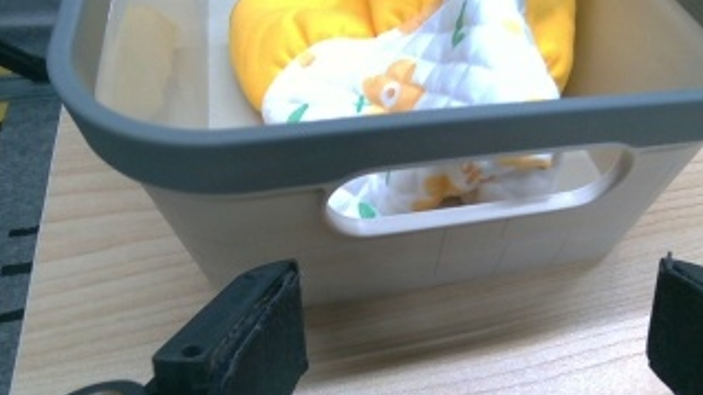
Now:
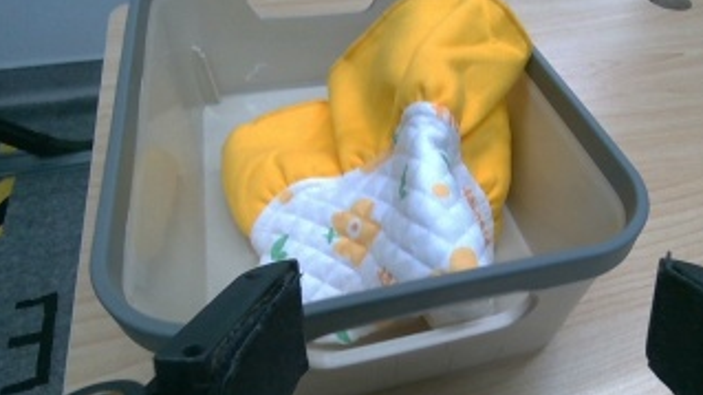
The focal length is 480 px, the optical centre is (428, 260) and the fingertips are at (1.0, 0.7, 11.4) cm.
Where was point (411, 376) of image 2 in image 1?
[452, 272]
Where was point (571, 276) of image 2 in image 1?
[681, 131]
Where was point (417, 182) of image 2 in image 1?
[480, 17]
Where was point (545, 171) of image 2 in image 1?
[620, 45]
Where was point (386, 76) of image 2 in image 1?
out of view
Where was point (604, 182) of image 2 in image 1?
out of view
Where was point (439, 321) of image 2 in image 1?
[493, 197]
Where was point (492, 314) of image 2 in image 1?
[563, 191]
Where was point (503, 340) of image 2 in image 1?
[569, 232]
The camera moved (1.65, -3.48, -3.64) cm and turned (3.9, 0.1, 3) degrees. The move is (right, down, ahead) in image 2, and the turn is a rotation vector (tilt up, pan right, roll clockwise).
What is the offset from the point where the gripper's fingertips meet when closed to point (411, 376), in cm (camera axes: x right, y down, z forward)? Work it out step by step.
Match in image 1: (452, 272)
Lens distortion: small
Corrected for the turn = (452, 272) rotated by (-3.9, -0.1, -3) degrees = (453, 304)
Disparity in y = 304 - 376 = -72 px
Pixels from centre = 304 - 260 = 44 px
Depth = (focal length * move down - pixels from centre * move ahead) / disparity = (480 * (-3.48) - 44 * (-3.64)) / (-72) = (-1670.4 - (-160.16)) / (-72) = -1510.24 / (-72) = 21.0 cm
Right of the camera = (x - centre x) * depth / focal length = (411 - 428) * 21.0 / 480 = -0.7 cm
Down from the camera = (y - centre y) * depth / focal length = (376 - 260) * 21.0 / 480 = 5.1 cm
Offset = (right, down, depth) - fingertips = (-0.7, 5.1, 21.0) - (1.0, 0.7, 11.4) = (-1.7, 4.4, 9.6) cm
Between the fingers? no
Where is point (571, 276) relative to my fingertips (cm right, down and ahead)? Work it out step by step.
Match in image 1: (681, 131)
Lens distortion: small
Corrected for the turn = (681, 131) rotated by (-3.9, -0.1, -3) degrees = (670, 153)
Disparity in y = 153 - 276 = -123 px
Pixels from centre = 153 - 260 = -107 px
Depth = (focal length * move down - pixels from centre * move ahead) / disparity = (480 * (-3.48) - (-107) * (-3.64)) / (-123) = (-1670.4 - 389.48) / (-123) = -2059.88 / (-123) = 16.7 cm
Right of the camera = (x - centre x) * depth / focal length = (571 - 428) * 16.7 / 480 = 5.0 cm
Down from the camera = (y - centre y) * depth / focal length = (276 - 260) * 16.7 / 480 = 0.6 cm
Offset = (right, down, depth) - fingertips = (5.0, 0.6, 16.7) - (1.0, 0.7, 11.4) = (4.0, -0.1, 5.3) cm
Between the fingers? no
